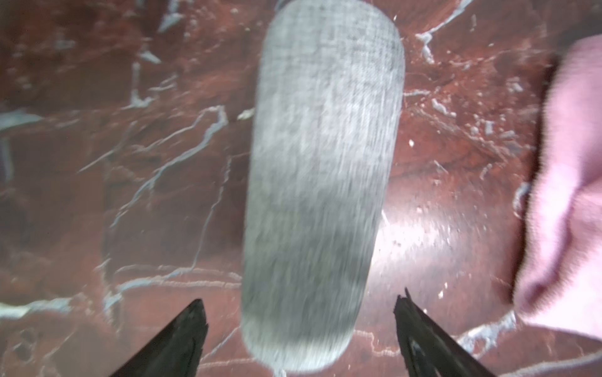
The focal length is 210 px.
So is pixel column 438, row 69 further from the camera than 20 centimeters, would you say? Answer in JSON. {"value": false}
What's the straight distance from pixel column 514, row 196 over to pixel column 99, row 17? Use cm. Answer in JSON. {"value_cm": 24.6}
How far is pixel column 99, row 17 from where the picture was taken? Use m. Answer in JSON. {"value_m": 0.106}
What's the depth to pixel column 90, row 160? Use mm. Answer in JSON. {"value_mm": 118}
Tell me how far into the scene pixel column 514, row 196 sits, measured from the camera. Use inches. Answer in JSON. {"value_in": 5.0}
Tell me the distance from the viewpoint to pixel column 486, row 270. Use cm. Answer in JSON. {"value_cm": 13.4}
